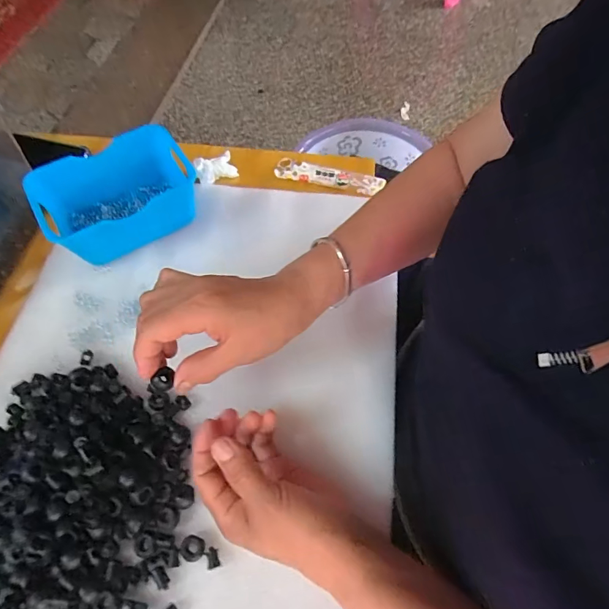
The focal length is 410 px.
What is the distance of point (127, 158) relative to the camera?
1.446 feet

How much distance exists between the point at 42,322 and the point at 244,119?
1064 mm

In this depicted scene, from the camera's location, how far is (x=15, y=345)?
394mm

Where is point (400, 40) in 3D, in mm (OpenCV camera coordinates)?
(350, -964, 1509)

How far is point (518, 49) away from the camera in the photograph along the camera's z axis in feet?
4.86

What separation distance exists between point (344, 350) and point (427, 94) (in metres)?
1.26

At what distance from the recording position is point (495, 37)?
4.912 ft

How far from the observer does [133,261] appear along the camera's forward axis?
1.443ft

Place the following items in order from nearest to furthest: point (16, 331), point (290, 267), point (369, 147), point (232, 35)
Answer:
1. point (290, 267)
2. point (16, 331)
3. point (369, 147)
4. point (232, 35)

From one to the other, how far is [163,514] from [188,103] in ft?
4.27

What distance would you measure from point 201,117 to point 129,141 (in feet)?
3.22

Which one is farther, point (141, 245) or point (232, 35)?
point (232, 35)

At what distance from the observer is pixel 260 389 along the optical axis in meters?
0.37

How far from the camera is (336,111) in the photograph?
1.31 metres

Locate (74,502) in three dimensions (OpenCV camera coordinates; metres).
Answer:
(-0.169, 0.145, 0.304)

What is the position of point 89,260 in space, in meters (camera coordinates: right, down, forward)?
(-0.222, -0.045, 0.428)

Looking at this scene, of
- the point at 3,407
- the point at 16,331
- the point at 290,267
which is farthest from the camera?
the point at 16,331

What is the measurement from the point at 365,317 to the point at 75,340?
0.28m

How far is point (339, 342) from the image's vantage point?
1.289 feet

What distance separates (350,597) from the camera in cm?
25.9

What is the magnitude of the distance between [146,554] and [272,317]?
0.662ft

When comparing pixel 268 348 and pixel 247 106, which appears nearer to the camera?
pixel 268 348

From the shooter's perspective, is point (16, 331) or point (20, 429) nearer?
point (20, 429)
